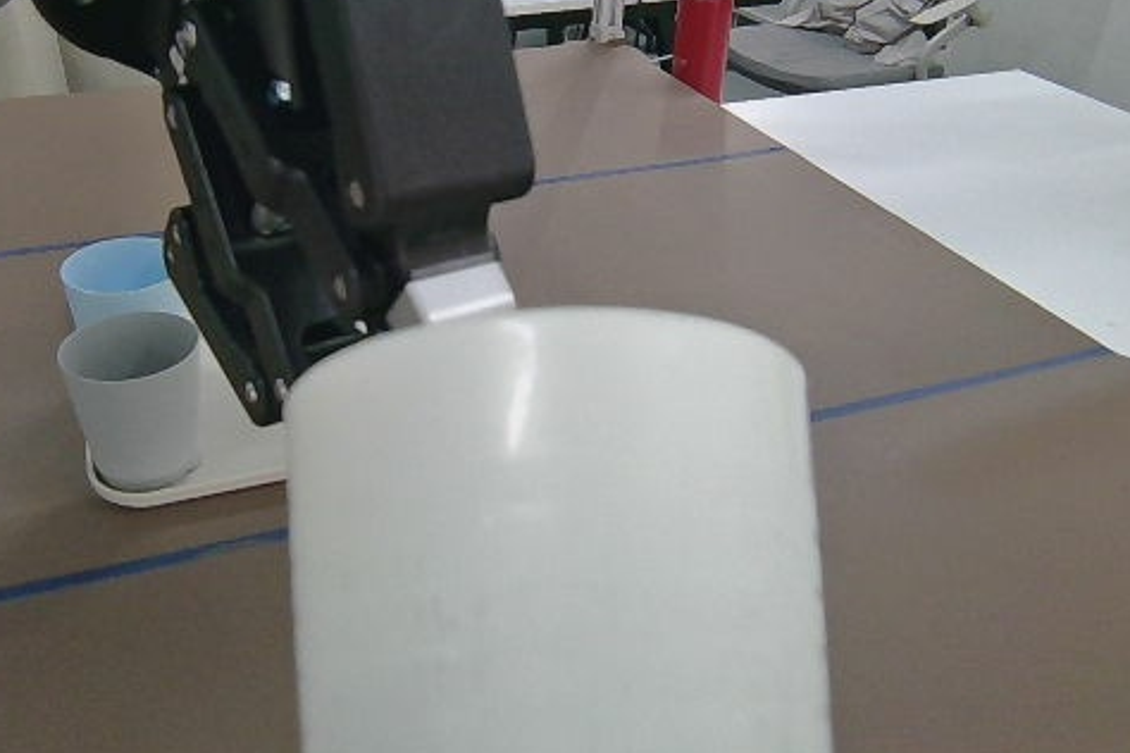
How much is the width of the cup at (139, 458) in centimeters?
7.0

